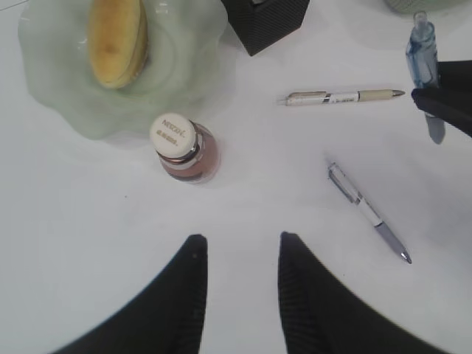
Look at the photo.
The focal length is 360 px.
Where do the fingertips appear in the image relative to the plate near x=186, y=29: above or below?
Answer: below
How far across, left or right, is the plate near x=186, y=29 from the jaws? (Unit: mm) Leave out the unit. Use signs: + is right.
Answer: -63
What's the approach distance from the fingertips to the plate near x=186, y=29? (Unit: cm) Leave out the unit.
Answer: 35.5
